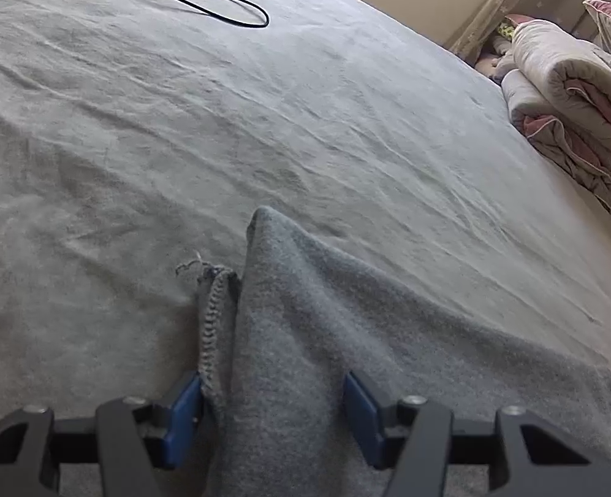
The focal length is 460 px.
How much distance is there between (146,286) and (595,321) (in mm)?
474

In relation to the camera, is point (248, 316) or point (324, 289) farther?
point (324, 289)

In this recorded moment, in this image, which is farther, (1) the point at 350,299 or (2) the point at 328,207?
(2) the point at 328,207

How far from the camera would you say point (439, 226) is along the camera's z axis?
38.9 centimetres

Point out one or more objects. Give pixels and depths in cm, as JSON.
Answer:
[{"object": "ribbed cuff", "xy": [213, 318], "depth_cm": 16.9}, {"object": "grey garment", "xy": [339, 348], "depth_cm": 17.7}, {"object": "bed", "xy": [155, 115], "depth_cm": 29.9}]

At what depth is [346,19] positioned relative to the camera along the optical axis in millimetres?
906

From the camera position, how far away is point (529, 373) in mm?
235

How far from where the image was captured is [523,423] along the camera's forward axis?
88 millimetres

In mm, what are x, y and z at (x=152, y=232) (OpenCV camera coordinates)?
(-76, -9, 222)

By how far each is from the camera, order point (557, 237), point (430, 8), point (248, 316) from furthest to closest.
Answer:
point (430, 8) → point (557, 237) → point (248, 316)

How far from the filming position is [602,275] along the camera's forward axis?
0.559m

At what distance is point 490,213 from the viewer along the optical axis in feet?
1.566

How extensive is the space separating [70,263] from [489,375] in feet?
0.701

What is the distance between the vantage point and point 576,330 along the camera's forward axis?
1.300ft

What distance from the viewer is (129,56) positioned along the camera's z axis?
349 millimetres

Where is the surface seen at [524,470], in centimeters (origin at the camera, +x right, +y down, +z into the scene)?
(4.2, 4.1, 7.2)

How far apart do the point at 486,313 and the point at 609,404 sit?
119 millimetres

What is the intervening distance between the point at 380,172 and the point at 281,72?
0.554ft
